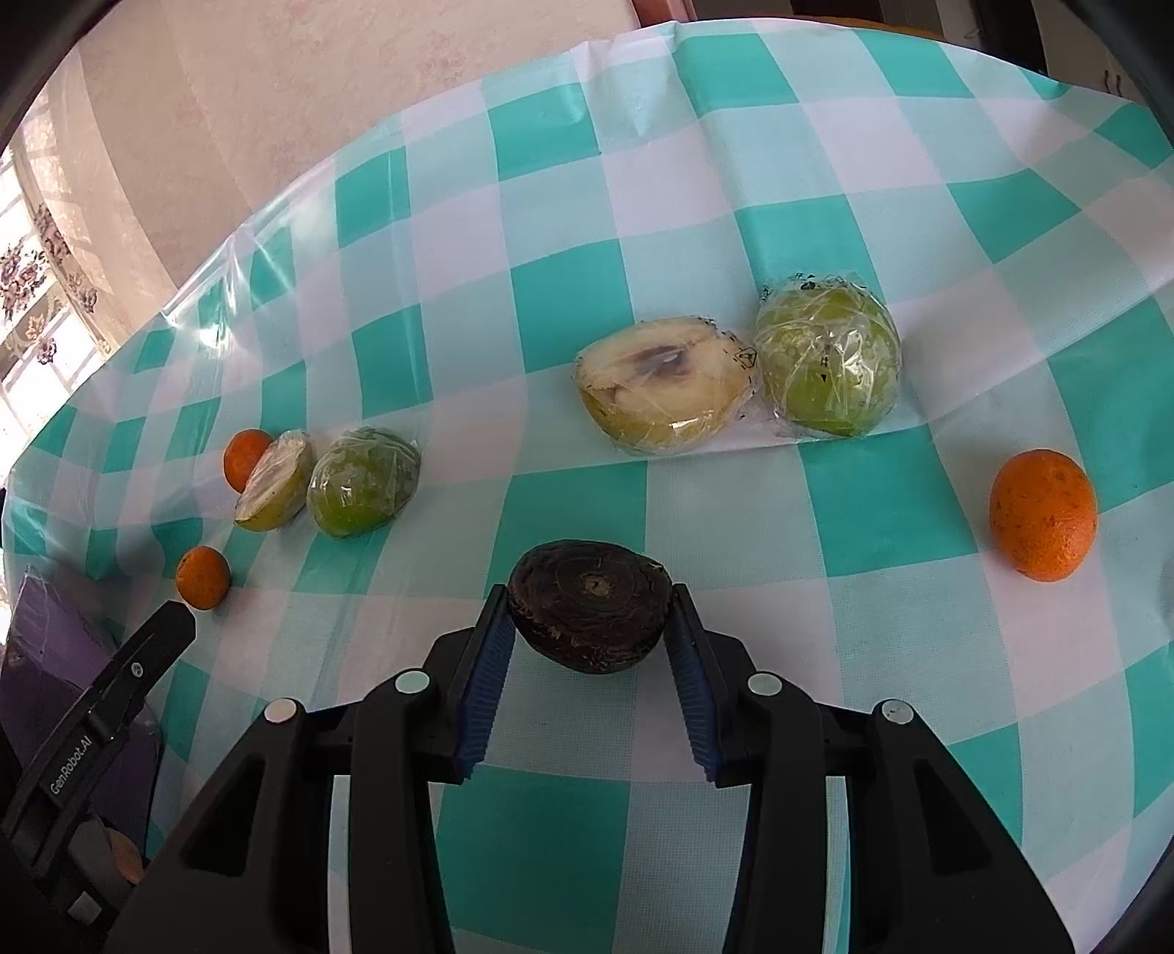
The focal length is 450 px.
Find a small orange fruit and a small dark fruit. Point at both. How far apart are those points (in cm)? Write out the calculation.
Small orange fruit: pixel (213, 577), depth ≈ 19.1 cm
Small dark fruit: pixel (588, 604), depth ≈ 10.5 cm
Gap across the image ≈ 22.0 cm
Depth gap = 19.1 − 10.5 = 8.6 cm
Distance = √(gap across the image² + depth gap²) = √(22.0² + 8.6²) = 23.6 cm
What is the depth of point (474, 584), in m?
0.158
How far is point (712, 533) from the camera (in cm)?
14.3
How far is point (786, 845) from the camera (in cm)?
4.0
